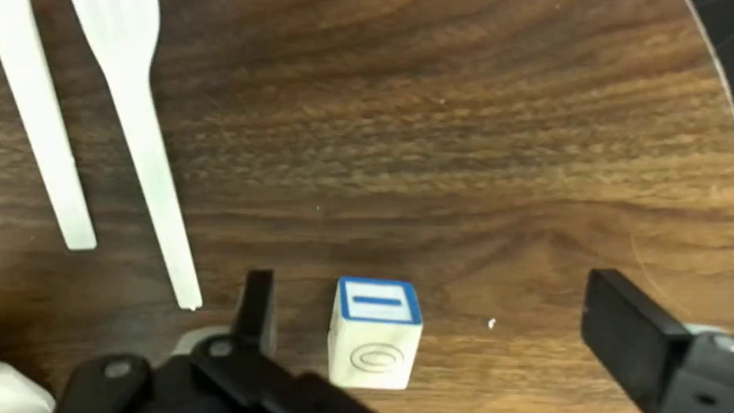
* **the dice @ (372, 349) distance to camera:** 20.8cm
* **the surface at (371, 91) camera depth:** 19.1cm
* **depth reading for the surface at (119, 24):** 16.9cm
* **viewer distance to the surface at (224, 191):** 20.1cm
* **viewer distance to the surface at (153, 189):** 19.1cm
* **the surface at (629, 384) depth (from camera):** 14.3cm
* **measured distance the surface at (224, 191) to the dice @ (372, 349):** 7.8cm
